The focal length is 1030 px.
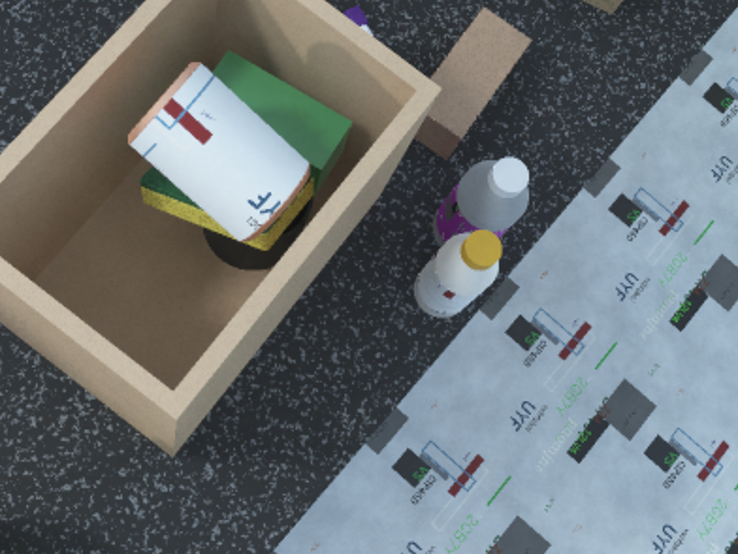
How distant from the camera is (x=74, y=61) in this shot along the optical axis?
3.033ft

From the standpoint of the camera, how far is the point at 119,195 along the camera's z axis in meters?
0.90

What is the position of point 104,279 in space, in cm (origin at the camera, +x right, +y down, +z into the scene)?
(-22.8, 0.2, 87.1)

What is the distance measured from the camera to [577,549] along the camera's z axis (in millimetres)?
1658

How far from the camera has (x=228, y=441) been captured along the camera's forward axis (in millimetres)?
857

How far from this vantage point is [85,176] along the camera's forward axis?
31.53 inches

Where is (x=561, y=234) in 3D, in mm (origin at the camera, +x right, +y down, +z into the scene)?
(333, -72, 1807)

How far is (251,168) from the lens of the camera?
0.68m

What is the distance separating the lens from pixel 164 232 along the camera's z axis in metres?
0.89

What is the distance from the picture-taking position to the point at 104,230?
883 mm
